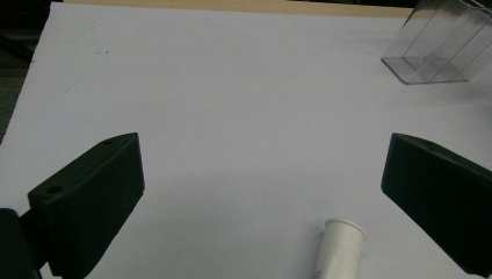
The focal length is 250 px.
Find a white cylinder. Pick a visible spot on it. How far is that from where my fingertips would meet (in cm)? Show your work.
Where the fingertips would meet: at (267, 156), depth ≈ 11.4 cm
White cylinder: at (337, 263), depth ≈ 15.0 cm
Ahead = object depth − fingertip depth = 15.0 − 11.4 = 3.6 cm
Right of the fingertips ≈ 4.5 cm
Down from the fingertips ≈ 6.7 cm
Straight-line distance = √(ahead² + right² + down²) = √(3.6² + 4.5² + 6.7²) = 8.8 cm
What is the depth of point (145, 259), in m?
0.15
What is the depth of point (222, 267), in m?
0.16
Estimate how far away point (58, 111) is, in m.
0.21
